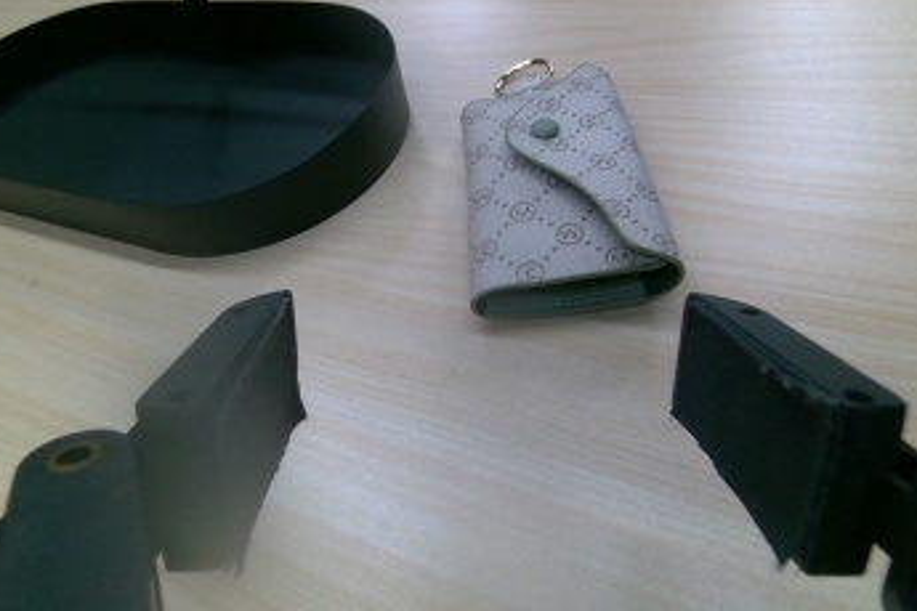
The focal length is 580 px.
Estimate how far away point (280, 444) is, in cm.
9.4
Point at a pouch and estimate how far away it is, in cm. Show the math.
Pixel: (564, 184)
Opposite edges: (467, 192), (653, 181)
Size in the image = √((653 − 467)² + (192 − 181)²) = 186 px
Actual size ≈ 6.2 cm
Distance from the camera = focal length × actual size ÷ size in the image = 580 × 6.2 ÷ 186 = 19.3 cm
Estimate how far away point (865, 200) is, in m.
0.196
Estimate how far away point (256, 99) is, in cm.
30.8
